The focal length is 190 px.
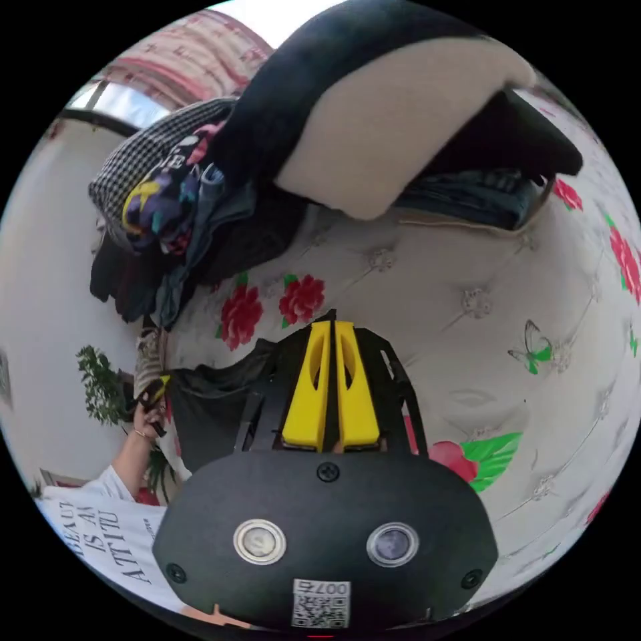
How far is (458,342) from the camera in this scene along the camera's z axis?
19.9 cm

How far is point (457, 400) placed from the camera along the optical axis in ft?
0.60

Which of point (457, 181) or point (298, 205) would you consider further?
point (298, 205)

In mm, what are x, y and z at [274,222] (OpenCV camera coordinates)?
(-94, -220, 358)

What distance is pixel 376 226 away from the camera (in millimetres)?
299

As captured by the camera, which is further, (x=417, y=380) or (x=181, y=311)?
(x=181, y=311)

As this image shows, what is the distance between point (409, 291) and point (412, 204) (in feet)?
0.52

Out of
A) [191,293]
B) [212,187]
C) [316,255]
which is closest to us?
[212,187]

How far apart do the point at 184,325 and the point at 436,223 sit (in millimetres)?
908

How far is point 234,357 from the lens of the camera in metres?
0.44

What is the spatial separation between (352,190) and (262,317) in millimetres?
307

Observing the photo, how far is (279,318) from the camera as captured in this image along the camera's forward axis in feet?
1.24

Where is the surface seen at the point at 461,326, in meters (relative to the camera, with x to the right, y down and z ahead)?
(0.185, 0.000, 0.200)

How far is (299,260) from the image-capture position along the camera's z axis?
382 mm

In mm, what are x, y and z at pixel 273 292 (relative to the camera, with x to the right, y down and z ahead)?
(-99, -75, 405)

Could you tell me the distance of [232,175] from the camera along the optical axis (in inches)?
9.36

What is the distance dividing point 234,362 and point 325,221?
0.39 m

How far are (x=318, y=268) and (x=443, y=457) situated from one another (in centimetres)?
36.5

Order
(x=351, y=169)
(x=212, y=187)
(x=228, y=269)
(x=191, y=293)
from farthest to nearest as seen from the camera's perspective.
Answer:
(x=191, y=293)
(x=228, y=269)
(x=212, y=187)
(x=351, y=169)

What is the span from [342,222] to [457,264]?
0.23 metres

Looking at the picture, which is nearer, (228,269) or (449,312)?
(449,312)

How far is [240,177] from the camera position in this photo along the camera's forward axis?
24.7 centimetres

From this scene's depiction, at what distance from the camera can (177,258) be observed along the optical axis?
1.238ft
